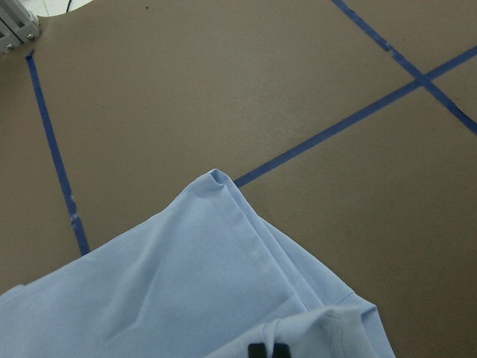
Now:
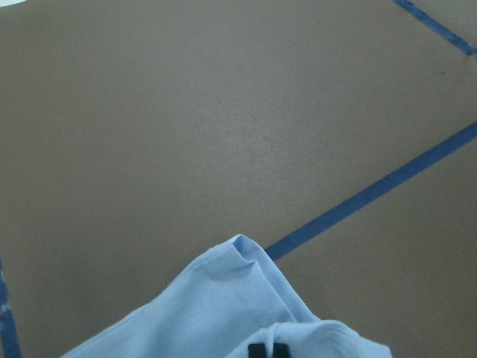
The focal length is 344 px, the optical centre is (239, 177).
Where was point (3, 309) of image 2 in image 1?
[74, 216]
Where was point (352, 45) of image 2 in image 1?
[306, 44]
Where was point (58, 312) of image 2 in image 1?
[108, 218]
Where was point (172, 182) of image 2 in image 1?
[178, 140]
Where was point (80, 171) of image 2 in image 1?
[118, 134]
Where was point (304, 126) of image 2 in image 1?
[267, 102]
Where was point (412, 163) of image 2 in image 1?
[335, 126]
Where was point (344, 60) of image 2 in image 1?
[300, 55]
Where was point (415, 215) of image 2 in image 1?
[331, 159]
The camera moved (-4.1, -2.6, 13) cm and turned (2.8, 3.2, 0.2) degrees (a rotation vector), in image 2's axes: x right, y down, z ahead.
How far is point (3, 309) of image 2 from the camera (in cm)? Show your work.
In image 1: (74, 216)
Lens distortion: small
Without the rotation = (74, 216) rotated by (-2.8, -3.2, -0.2) degrees = (49, 235)
Disparity in y = 235 - 309 = -74 px
Pixels from centre = 235 - 177 = 58 px
Depth = (focal length * move down - pixels from centre * move ahead) / disparity = (344 * (-2.6) - 58 * 13) / (-74) = (-894.4 - 754) / (-74) = -1648.4 / (-74) = 22.3 cm
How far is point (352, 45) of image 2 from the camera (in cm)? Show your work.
In image 1: (306, 44)
Lens distortion: small
Without the rotation = (306, 44) rotated by (-2.8, -3.2, -0.2) degrees = (285, 64)
Disparity in x = 285 - 352 = -67 px
Pixels from centre = 285 - 239 = 46 px
Depth = (focal length * move right - pixels from centre * move ahead) / disparity = (344 * (-4.1) - 46 * 13) / (-67) = (-1410.4 - 598) / (-67) = -2008.4 / (-67) = 30.0 cm
